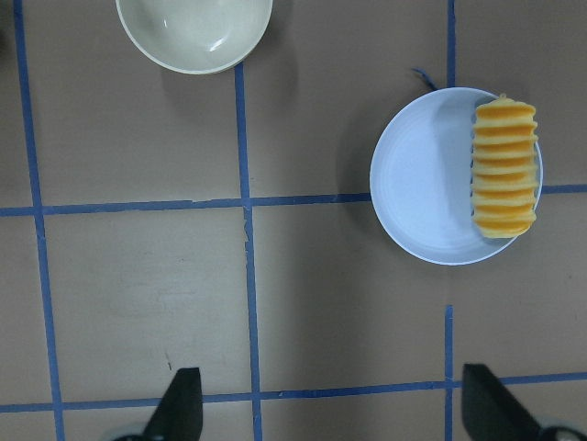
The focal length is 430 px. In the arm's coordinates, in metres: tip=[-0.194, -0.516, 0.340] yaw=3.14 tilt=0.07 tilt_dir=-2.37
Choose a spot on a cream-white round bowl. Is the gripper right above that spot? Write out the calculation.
Cream-white round bowl: at (196, 37)
Going straight down, the gripper lands at: (294, 251)
Error right in the image ≈ -0.103 m
Error up in the image ≈ 0.245 m
Image right, in the arm's axes = (cos(yaw), sin(yaw)) = (cos(3.14), sin(3.14)) = (-1.000, 0.002)
Image up, in the arm's axes = (-sin(yaw), cos(yaw)) = (-0.002, -1.000)
Move = error right × image right + error up × image up = -0.103 × (-1.000, 0.002) + 0.245 × (-0.002, -1.000) = (0.103, -0.245) m
Goal = tip + move = (-0.194, -0.516) + (0.103, -0.245) = (-0.091, -0.761) m
Distance to move = √(0.103² + (-0.245)²) = 0.266 m
Lined up (within 0.02 m)? 0.266 ≥ 0.02, so no
